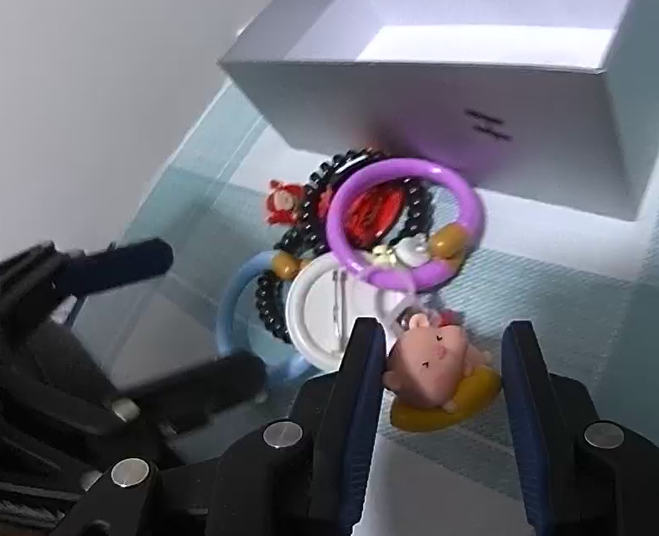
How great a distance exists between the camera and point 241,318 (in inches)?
8.73

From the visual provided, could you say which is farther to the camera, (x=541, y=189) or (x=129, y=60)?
(x=129, y=60)

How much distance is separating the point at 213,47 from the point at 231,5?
0.112 m

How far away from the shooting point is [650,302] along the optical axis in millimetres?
128

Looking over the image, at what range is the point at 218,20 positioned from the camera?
109.5 centimetres

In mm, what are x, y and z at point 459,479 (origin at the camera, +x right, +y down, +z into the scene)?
(35, 62, 138)

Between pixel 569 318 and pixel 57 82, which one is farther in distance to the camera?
pixel 57 82

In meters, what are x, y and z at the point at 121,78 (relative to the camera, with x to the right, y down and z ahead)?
(-0.463, -0.379, 0.992)

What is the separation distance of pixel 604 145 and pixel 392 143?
8.7 cm

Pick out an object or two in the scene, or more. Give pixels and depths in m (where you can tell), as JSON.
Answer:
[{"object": "purple ring", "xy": [402, 223]}, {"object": "pink baby-figure charm", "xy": [437, 364], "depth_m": 0.118}, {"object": "open grey box", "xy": [457, 114], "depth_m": 0.149}]

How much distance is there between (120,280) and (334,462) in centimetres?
18.4

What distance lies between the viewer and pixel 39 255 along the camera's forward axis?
225mm

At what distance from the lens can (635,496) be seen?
2.29 inches

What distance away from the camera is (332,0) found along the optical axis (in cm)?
25.3

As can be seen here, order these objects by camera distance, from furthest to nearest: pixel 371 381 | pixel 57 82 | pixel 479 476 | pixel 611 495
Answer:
pixel 57 82 > pixel 479 476 > pixel 371 381 > pixel 611 495

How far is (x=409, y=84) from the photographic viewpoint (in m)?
0.150

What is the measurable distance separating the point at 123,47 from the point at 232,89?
81.0 cm

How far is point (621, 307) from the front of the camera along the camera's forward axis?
13.3 cm
